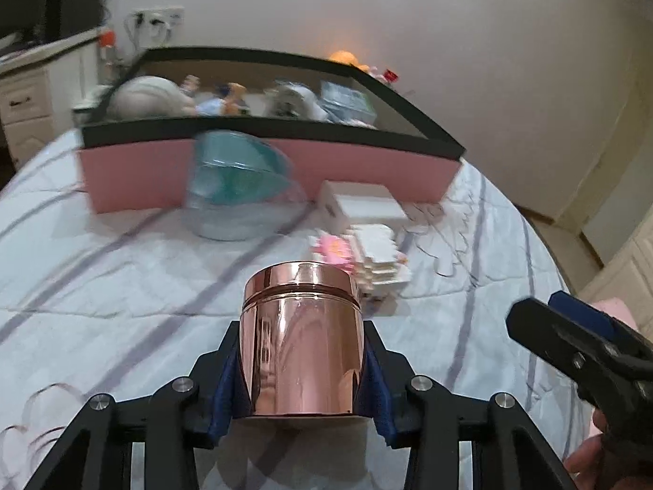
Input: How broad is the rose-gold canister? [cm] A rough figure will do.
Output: 4
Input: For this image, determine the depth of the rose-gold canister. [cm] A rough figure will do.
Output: 9
